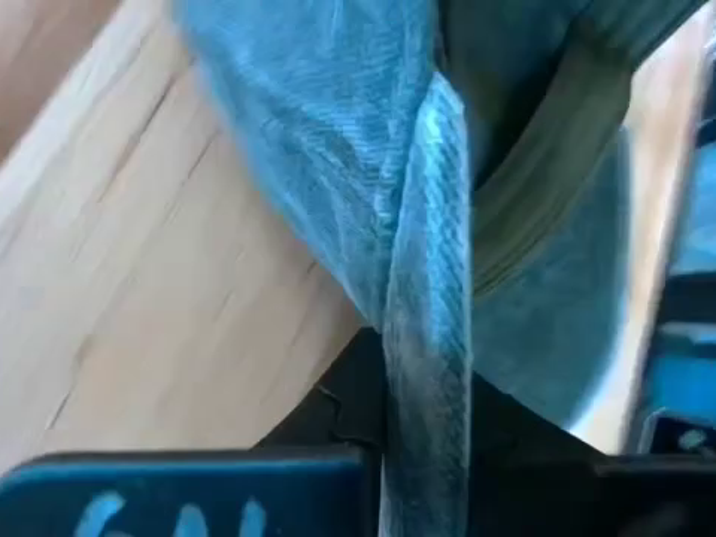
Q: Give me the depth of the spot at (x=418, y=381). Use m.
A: That's 0.085 metres.
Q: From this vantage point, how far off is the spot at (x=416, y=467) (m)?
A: Somewhere near 0.084 metres.
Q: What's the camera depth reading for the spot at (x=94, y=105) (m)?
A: The spot at (x=94, y=105) sits about 0.105 metres away.
